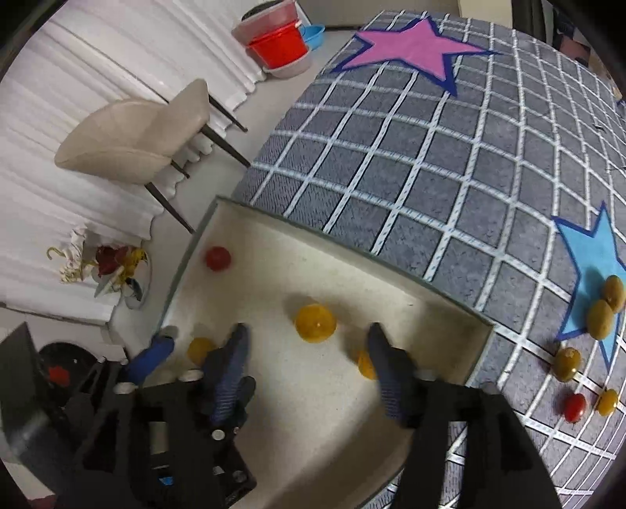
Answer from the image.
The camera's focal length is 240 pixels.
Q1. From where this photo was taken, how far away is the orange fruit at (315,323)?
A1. about 135 millimeters

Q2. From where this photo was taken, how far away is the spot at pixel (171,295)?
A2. about 180 millimeters

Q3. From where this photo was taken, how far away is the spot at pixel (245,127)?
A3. about 1131 millimeters

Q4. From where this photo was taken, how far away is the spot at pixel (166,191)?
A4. about 1229 millimeters

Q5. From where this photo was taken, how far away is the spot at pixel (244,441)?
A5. about 151 millimeters

